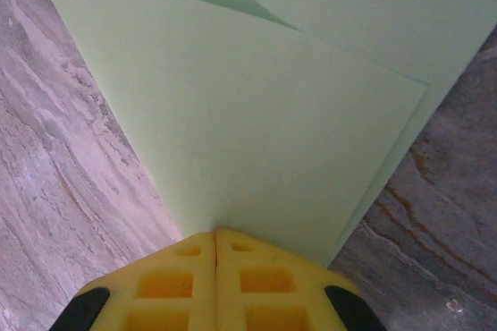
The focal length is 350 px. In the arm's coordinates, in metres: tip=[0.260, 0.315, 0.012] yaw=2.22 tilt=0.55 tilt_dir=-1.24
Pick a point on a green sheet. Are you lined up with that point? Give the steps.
Green sheet: pixel (267, 131)
Where the gripper would land: (217, 248)
Offset right in the picture ≈ 0.014 m
Offset up in the picture ≈ 0.036 m
Picture right, in the arm's axes = (cos(yaw), sin(yaw)) = (cos(2.22), sin(2.22)) = (-0.605, 0.797)
Picture up, in the arm's axes = (-sin(yaw), cos(yaw)) = (-0.797, -0.605)
Move = offset right · picture right + offset up · picture up = 0.014 · (-0.605, 0.797) + 0.036 · (-0.797, -0.605) = (-0.037, -0.011) m
Target = tip + move = (0.260, 0.315) + (-0.037, -0.011) = (0.223, 0.304) m
Distance to move = √((-0.037)² + (-0.011)²) = 0.039 m
Lined up (within 0.02 m)? 0.039 ≥ 0.02, so no
